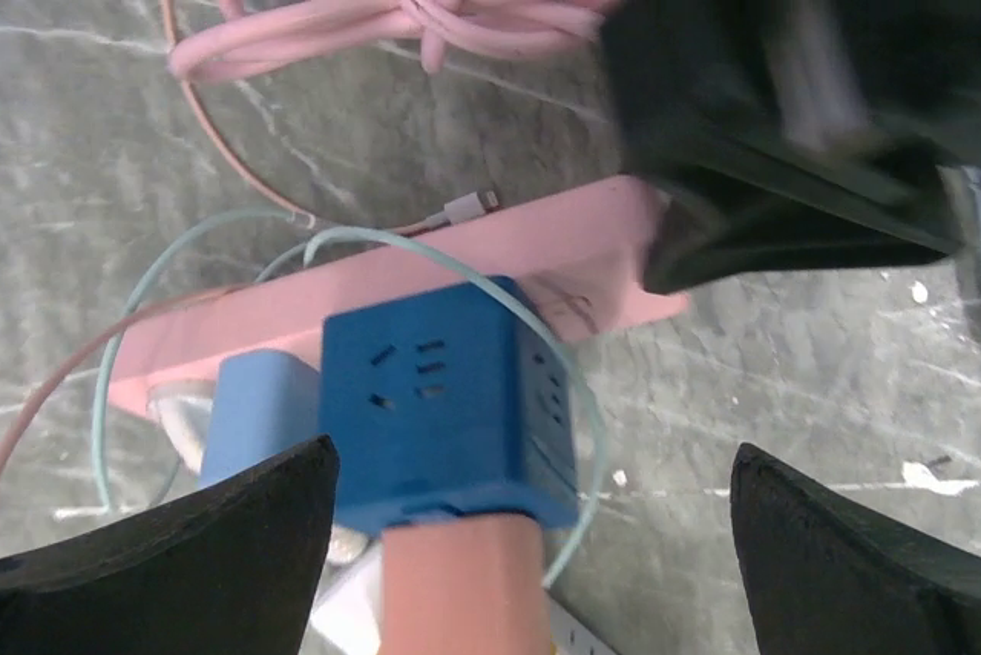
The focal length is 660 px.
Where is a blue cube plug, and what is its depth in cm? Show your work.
Location: (442, 399)
Endpoints: (319, 413), (567, 403)
Apparent span = sqrt((567 - 319)^2 + (413 - 403)^2) = 248 px
Physical span: about 6.7 cm
Distance from the camera = focal length * physical span / apparent span = 660 * 6.7 / 248 = 17.8 cm
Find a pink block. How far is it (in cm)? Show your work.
Location: (465, 605)
Endpoints: (383, 610), (547, 599)
Apparent span = sqrt((547 - 383)^2 + (610 - 599)^2) = 164 px
Physical span: about 4.0 cm
Distance from the camera = focal length * physical span / apparent span = 660 * 4.0 / 164 = 16.1 cm
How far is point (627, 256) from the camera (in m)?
0.181
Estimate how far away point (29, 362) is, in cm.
30.5
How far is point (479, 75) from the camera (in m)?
0.245
